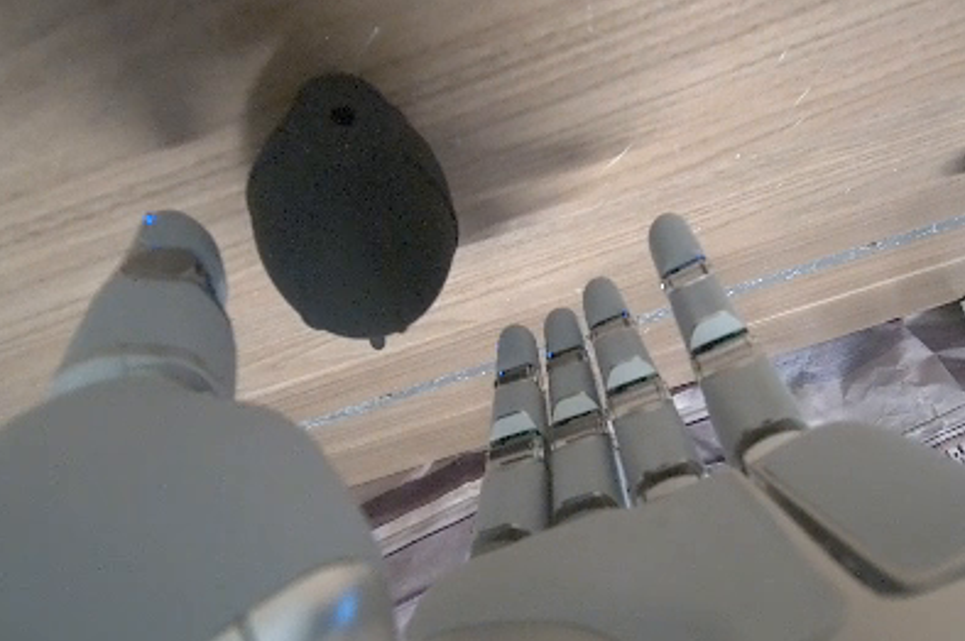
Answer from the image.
the air blower range from camera = 12.8 cm
the air blower measured width = 5.0 cm
